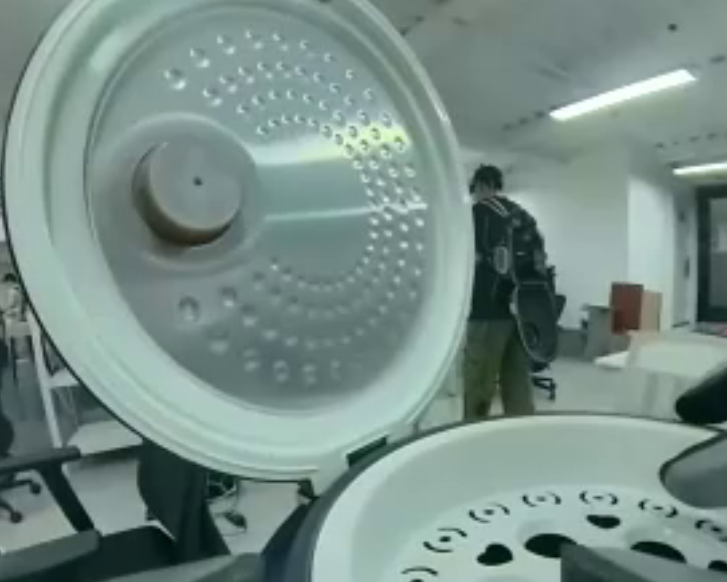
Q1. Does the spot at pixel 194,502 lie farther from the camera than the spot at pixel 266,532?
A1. no

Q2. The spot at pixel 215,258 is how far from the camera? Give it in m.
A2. 0.171 metres from the camera.

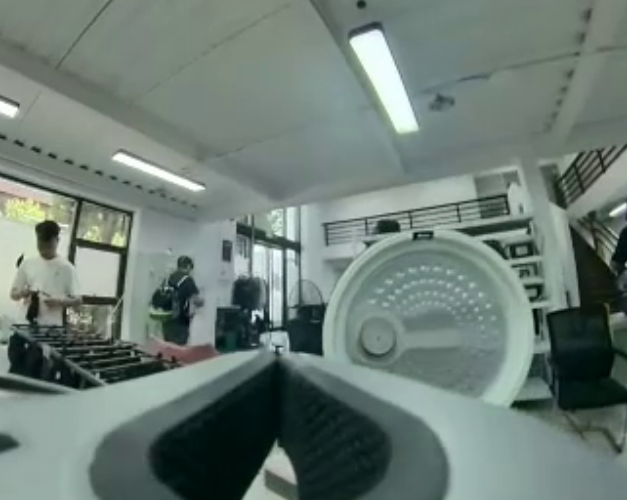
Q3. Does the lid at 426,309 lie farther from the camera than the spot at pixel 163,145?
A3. no

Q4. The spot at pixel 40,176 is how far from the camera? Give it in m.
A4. 2.864 metres from the camera.

